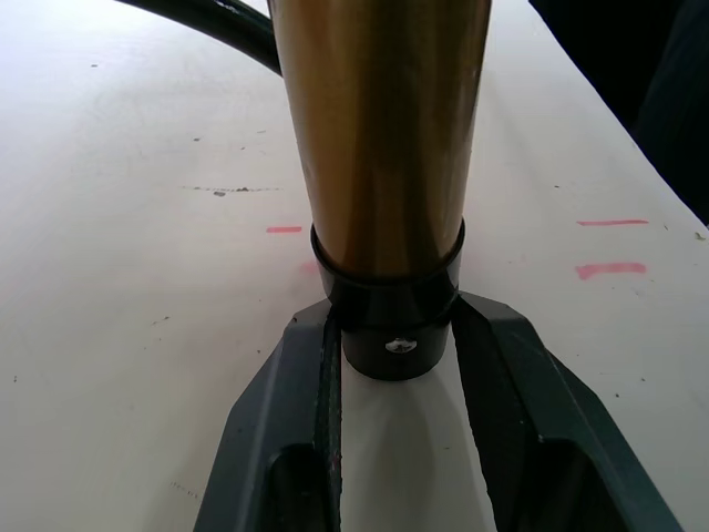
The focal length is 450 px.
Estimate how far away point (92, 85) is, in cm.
19.9
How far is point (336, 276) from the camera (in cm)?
8.1
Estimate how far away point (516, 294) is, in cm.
12.1
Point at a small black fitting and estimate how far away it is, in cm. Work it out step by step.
Position in the image: (392, 321)
Edges: (332, 305), (453, 301)
Size in the image = √((453 - 332)² + (305 - 301)²) = 121 px
Physical size ≈ 2.4 cm
Depth = focal length × physical size / size in the image = 450 × 2.4 / 121 = 8.9 cm
